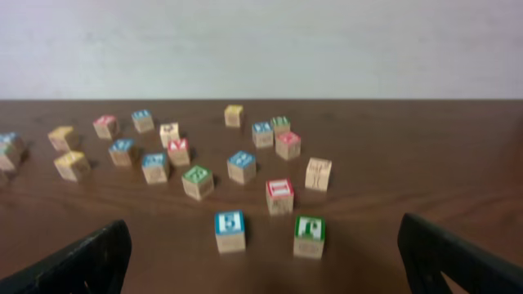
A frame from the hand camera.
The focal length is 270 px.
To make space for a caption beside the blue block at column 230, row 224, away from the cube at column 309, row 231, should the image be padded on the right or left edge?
Left
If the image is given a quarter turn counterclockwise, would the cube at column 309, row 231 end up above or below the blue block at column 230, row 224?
Above
